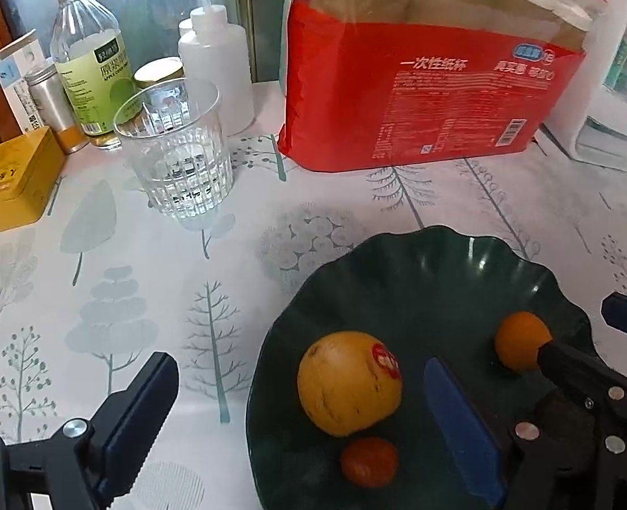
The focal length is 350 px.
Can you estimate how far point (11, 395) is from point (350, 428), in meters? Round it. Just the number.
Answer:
0.25
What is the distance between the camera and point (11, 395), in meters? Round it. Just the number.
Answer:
0.17
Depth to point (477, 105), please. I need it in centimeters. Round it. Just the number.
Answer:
25
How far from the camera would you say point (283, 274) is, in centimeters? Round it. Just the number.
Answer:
24
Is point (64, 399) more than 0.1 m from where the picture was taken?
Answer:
yep
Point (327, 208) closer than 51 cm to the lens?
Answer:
yep
